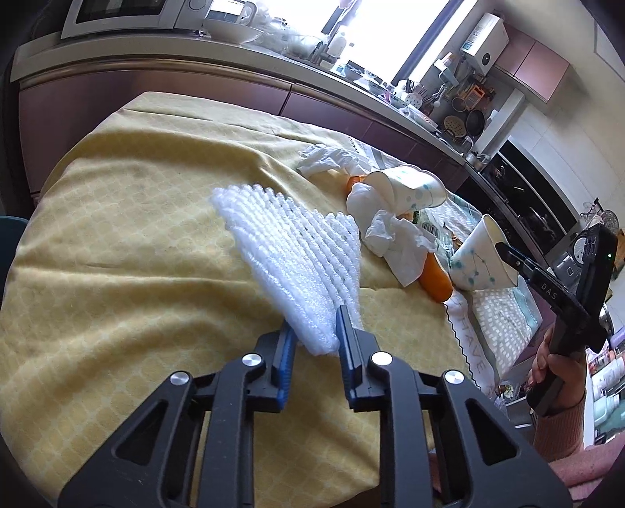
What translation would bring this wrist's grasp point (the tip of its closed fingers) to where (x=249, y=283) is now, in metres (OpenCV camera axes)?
(-0.038, -0.017, 0.006)

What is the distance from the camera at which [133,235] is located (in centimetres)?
11.7

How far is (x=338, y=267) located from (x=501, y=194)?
170.5cm

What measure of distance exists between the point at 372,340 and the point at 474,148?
221.0cm

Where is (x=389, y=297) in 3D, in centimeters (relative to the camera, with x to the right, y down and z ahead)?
(6.2, 3.8, 19.3)

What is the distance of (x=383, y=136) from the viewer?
81.6 cm

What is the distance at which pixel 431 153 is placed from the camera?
3.519ft

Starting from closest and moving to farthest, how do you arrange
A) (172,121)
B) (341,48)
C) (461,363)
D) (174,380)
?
(174,380) < (461,363) < (172,121) < (341,48)

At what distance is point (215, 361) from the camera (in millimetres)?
102

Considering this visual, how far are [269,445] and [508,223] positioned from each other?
167.5 centimetres

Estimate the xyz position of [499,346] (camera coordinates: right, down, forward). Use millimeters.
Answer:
(251, 128, 239)

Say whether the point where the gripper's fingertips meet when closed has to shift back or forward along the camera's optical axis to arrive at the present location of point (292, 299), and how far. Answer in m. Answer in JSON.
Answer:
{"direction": "back", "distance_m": 0.025}

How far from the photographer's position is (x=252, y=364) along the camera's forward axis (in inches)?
2.93

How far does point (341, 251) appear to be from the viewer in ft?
0.49

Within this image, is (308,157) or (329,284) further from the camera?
(308,157)

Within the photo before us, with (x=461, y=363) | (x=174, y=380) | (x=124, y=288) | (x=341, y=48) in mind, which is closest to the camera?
(x=174, y=380)

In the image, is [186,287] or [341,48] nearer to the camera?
[186,287]

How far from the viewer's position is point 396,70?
1.29 m

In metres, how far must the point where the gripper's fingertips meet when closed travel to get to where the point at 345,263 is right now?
0.04

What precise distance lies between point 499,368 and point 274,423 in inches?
11.23

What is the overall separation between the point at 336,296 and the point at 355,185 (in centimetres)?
13.8

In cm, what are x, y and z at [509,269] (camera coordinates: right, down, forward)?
(22.7, 1.9, 21.3)

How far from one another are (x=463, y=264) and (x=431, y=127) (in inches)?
47.22

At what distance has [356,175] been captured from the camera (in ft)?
0.90

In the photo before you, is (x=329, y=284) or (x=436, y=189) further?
(x=436, y=189)

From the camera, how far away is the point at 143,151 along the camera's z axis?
0.516 feet

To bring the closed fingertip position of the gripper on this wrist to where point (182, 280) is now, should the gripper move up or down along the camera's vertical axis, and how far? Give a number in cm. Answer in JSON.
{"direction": "up", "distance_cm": 2.0}
